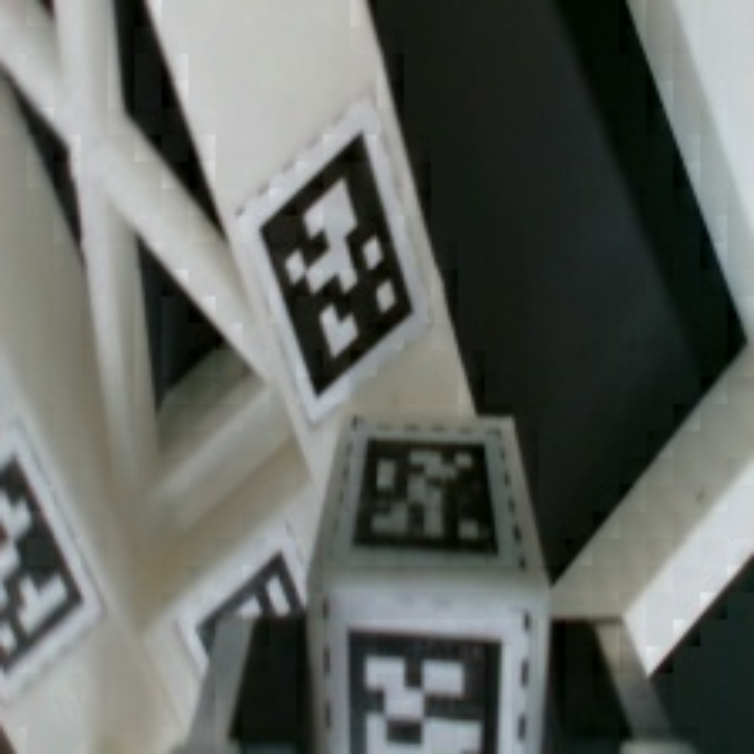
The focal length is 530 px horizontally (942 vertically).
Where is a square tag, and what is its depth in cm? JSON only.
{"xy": [328, 240], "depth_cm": 9.5}
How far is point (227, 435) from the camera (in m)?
0.11
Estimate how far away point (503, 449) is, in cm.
8.2
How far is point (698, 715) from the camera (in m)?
0.25
